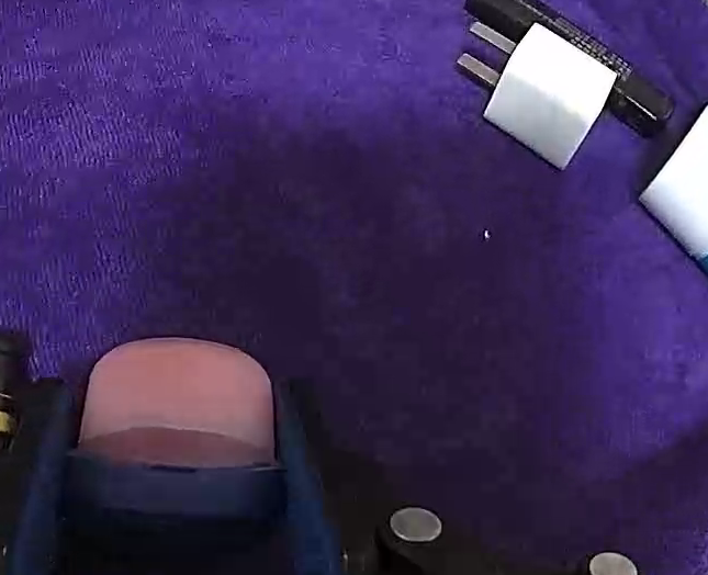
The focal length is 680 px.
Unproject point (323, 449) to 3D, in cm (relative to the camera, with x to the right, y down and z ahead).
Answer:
(-0.4, 2.4, 10.0)

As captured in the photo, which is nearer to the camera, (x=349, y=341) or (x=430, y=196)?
(x=349, y=341)

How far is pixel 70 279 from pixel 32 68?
6.8cm

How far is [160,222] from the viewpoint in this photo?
146mm

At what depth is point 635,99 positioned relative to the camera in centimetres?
20.1

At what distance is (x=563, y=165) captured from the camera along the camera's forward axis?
18.3cm

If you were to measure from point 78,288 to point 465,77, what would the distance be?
130 mm

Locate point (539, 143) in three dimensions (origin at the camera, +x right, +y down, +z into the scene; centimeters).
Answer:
(5.3, -3.8, 18.2)

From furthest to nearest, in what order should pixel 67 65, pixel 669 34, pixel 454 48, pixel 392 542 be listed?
pixel 669 34
pixel 454 48
pixel 67 65
pixel 392 542

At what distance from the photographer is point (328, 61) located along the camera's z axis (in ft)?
0.610

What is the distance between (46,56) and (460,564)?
0.524 feet

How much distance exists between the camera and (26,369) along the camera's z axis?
0.392 feet

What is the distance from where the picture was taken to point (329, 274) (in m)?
0.151

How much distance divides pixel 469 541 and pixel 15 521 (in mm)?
57

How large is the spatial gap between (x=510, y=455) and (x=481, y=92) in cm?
10.8

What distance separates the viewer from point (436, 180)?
0.568 feet

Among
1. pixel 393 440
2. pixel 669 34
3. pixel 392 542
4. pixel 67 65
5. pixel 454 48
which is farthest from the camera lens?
pixel 669 34

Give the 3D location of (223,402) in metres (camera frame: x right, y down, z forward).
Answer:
(-0.021, 0.019, 0.110)

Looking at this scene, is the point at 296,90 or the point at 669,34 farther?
the point at 669,34

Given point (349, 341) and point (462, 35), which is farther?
point (462, 35)

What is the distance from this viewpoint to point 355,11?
0.656ft

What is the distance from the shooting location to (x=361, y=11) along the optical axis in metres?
0.201

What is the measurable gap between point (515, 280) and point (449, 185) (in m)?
0.030
